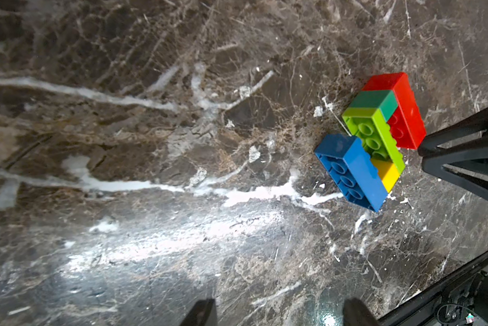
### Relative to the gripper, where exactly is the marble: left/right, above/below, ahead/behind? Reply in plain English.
To bring the fingertips to the marble, the gripper must move 74 millimetres left, 66 millimetres up and 80 millimetres forward.

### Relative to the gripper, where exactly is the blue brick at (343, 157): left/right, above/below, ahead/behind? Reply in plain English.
To bring the fingertips to the blue brick at (343, 157), the gripper must move 46 millimetres right, 5 millimetres up and 107 millimetres forward.

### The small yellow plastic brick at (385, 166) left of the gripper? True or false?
false

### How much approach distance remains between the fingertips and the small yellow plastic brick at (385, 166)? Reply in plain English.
The forward offset of the small yellow plastic brick at (385, 166) from the gripper's fingertips along the gripper's axis is 134 millimetres.

